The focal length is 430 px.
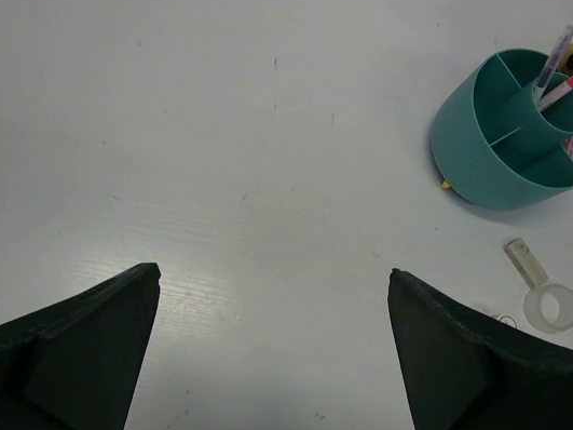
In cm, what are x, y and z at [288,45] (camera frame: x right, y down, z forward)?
(0.2, -18.6, 47.3)

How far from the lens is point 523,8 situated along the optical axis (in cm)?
57.3

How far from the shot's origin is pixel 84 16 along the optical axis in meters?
0.429

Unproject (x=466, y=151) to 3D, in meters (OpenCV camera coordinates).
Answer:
(0.171, -0.060, 0.403)

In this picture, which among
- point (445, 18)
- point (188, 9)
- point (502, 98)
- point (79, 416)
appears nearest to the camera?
point (79, 416)

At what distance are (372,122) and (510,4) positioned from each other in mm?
292

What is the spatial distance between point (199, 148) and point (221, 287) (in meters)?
0.137

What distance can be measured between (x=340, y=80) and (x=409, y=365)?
0.404m

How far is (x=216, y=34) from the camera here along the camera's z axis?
0.457 m

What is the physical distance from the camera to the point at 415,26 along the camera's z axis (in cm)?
52.2

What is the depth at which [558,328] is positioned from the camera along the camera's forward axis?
0.441 m

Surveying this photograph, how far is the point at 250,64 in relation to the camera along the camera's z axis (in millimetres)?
456

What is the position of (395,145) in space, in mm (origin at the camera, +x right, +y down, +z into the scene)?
(119, -76, 466)

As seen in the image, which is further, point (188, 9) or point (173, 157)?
point (188, 9)

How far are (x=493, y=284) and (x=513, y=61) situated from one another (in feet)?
0.756

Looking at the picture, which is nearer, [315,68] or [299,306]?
[299,306]

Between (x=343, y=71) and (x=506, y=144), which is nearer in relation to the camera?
(x=506, y=144)

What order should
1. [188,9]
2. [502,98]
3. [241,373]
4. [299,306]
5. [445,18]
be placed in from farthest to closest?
1. [445,18]
2. [188,9]
3. [502,98]
4. [299,306]
5. [241,373]

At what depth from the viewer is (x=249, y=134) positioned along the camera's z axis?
432 millimetres

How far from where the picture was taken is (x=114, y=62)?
1.387ft

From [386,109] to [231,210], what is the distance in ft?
0.696

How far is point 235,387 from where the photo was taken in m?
0.360

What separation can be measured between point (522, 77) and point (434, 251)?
20.9cm
